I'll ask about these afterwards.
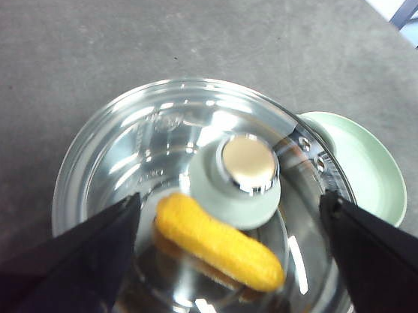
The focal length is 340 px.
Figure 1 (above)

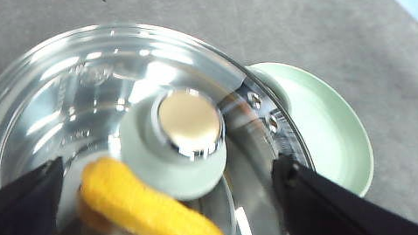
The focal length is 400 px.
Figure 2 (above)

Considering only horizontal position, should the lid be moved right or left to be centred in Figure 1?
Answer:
right
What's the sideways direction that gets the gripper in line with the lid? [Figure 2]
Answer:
left
